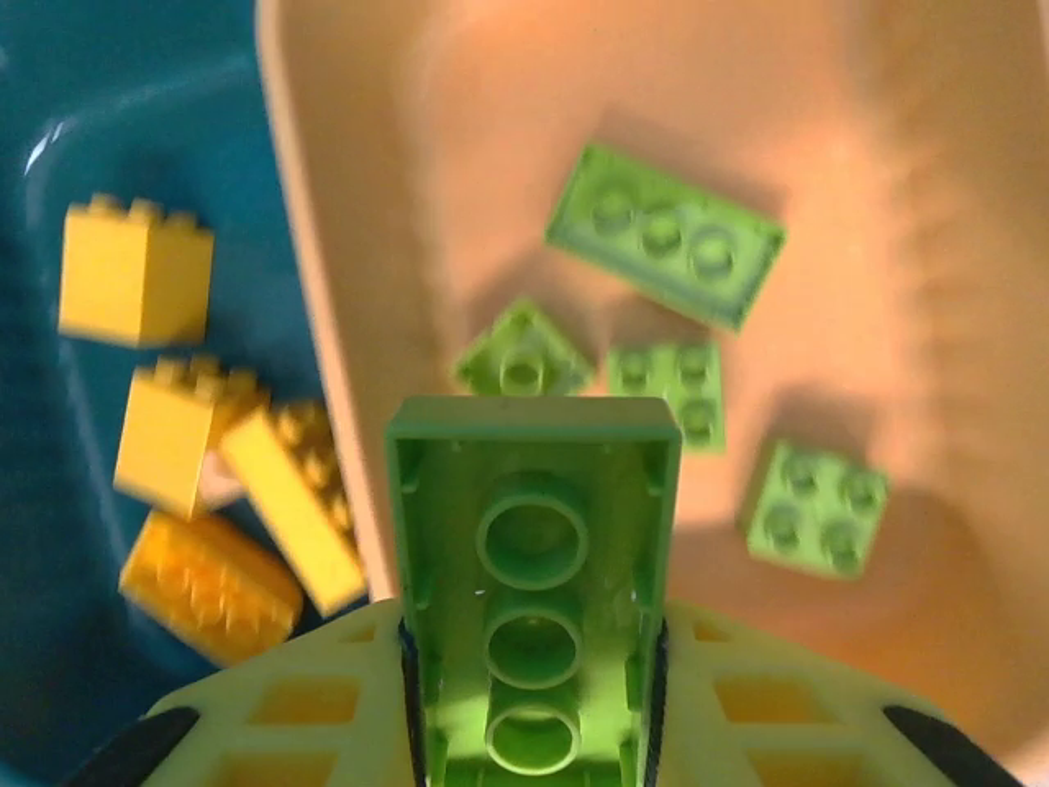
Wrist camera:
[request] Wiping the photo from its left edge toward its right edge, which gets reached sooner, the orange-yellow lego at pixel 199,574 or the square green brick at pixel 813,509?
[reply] The orange-yellow lego.
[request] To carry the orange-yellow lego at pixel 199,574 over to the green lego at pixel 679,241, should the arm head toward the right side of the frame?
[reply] Yes.
